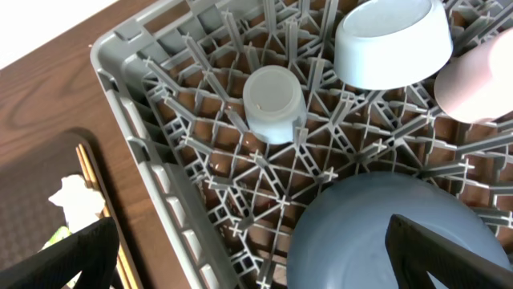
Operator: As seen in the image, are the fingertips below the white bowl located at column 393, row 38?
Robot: yes
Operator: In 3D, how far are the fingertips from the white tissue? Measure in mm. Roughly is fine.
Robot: 359 mm
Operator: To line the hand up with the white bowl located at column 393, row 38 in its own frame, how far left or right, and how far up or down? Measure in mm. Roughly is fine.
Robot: right: 124 mm; up: 60 mm
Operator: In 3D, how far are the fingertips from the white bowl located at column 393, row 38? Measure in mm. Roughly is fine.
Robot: 227 mm
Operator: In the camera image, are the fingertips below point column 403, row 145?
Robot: yes
